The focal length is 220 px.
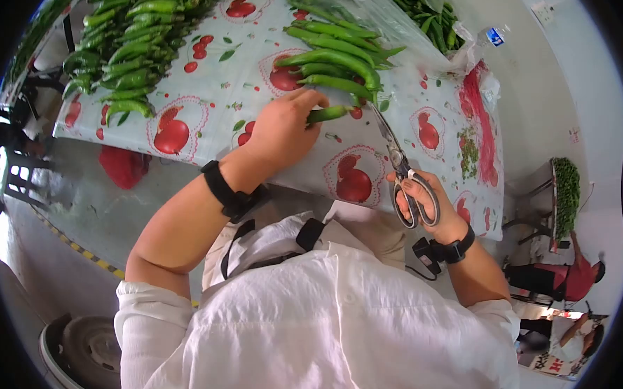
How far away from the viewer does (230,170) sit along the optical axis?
0.23 metres

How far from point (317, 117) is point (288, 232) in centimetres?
20.9

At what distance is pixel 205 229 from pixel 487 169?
65.6 cm

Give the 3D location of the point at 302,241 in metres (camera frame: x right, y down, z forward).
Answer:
(-0.013, 0.068, 0.308)

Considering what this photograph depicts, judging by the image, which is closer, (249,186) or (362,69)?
(249,186)

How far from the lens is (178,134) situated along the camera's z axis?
10.66 inches

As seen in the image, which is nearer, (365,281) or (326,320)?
(326,320)

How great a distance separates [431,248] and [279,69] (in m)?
0.39

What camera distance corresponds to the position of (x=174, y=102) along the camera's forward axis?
0.27 m

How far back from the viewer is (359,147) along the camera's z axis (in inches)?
13.37

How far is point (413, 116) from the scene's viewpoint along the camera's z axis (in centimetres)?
37.5

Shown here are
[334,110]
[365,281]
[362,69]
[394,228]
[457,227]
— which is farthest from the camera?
[394,228]

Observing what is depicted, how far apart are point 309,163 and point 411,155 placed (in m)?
0.20

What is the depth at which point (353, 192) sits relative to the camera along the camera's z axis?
12.99 inches

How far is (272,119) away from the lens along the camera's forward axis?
236 millimetres

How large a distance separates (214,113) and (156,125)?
4.05 inches

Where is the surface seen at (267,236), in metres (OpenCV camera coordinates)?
(-0.078, 0.076, 0.375)

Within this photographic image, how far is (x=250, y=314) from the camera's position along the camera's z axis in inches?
5.93

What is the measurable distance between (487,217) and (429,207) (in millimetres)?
357

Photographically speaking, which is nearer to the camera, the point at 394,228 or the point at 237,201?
the point at 237,201

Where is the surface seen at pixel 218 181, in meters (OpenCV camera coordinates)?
(-0.104, -0.015, 0.224)

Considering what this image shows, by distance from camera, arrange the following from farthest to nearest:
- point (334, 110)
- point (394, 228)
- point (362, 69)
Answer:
point (394, 228) → point (362, 69) → point (334, 110)

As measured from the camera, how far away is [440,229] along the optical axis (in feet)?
0.95
